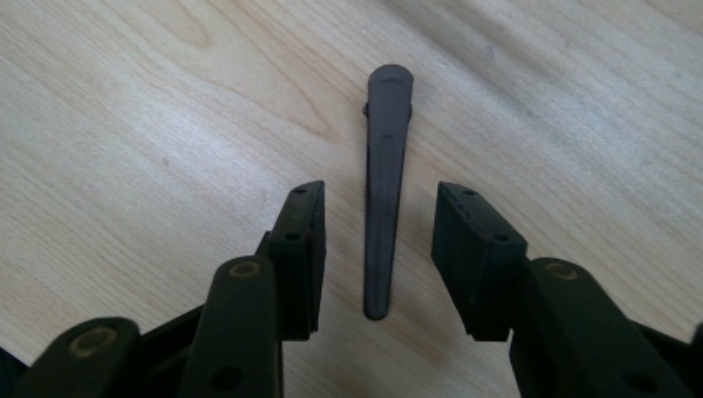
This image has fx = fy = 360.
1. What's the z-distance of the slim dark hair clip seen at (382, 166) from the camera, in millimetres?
The camera is 106 mm from the slim dark hair clip seen at (382, 166).
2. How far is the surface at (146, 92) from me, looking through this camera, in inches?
Its depth is about 4.6 in.
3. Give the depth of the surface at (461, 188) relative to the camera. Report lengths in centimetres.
Roughly 10.5 cm from the viewpoint.
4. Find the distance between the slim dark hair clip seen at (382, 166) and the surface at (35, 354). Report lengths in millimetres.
Somewhere around 143 mm.
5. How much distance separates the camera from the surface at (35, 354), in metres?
0.131 m.
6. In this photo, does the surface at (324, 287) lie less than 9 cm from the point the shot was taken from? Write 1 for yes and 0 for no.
0
